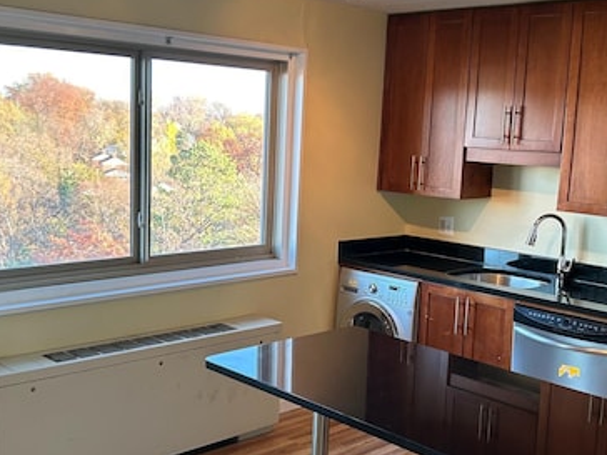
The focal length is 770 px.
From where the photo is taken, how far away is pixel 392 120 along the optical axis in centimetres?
461

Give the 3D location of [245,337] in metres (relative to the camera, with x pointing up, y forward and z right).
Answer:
(-0.55, 3.85, -0.28)

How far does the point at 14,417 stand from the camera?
310 centimetres

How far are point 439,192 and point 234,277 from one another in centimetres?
128

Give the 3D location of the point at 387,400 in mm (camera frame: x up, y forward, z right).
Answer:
(-487, 2150, 237)

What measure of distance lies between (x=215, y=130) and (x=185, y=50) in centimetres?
43

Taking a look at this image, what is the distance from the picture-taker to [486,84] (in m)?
4.15

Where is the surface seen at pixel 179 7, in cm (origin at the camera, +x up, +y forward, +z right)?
(102, 363, -57)

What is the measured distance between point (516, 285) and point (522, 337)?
0.58m

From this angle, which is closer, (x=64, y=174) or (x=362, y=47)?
(x=64, y=174)

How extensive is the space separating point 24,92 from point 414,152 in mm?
2182

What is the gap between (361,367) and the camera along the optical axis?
2.46m

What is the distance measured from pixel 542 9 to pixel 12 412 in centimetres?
309

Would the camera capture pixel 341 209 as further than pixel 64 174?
Yes

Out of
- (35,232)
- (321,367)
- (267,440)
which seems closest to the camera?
(321,367)

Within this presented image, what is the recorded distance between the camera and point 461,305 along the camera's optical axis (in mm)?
4012

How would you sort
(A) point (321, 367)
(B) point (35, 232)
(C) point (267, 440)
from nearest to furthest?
(A) point (321, 367) → (B) point (35, 232) → (C) point (267, 440)

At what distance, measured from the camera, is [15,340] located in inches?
129

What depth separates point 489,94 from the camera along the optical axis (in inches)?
163

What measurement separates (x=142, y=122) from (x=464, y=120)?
1.74 meters

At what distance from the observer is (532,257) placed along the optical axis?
4354mm

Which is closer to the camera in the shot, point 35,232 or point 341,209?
point 35,232

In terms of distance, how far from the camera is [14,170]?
3.30 meters
